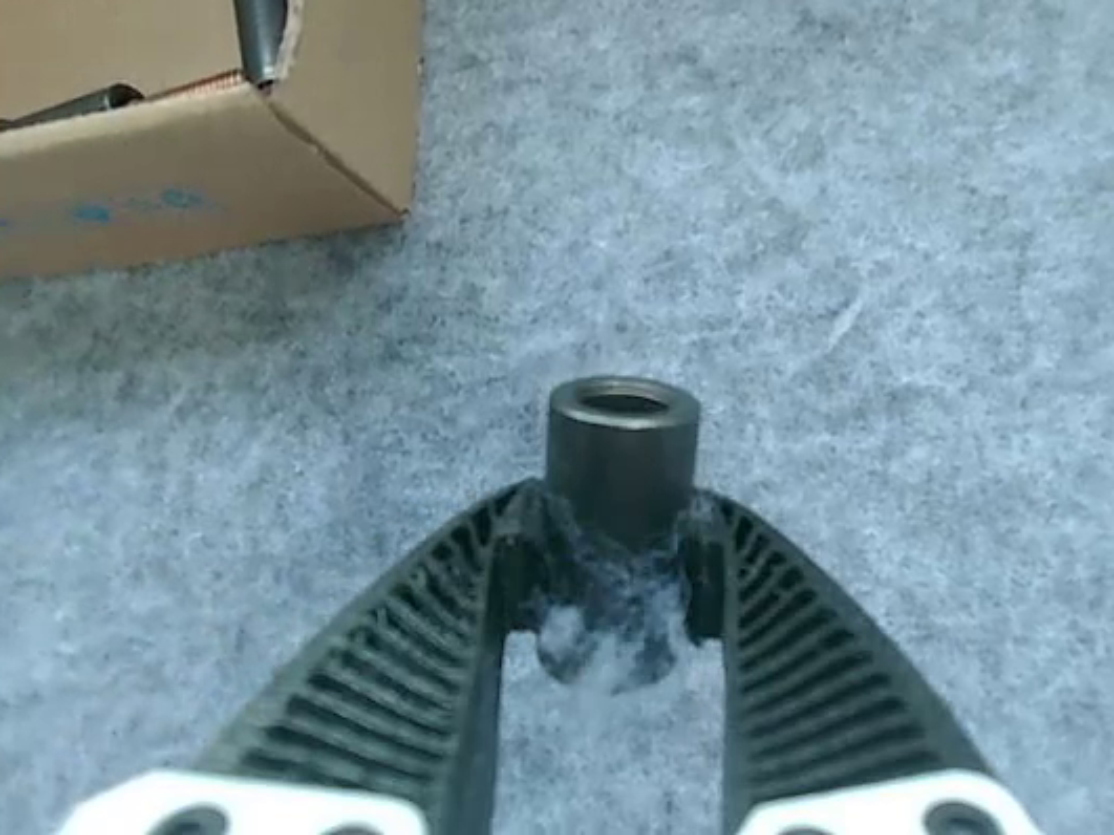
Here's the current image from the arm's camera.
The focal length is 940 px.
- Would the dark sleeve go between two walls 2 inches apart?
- Yep
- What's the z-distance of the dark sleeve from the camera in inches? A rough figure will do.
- About 4 inches
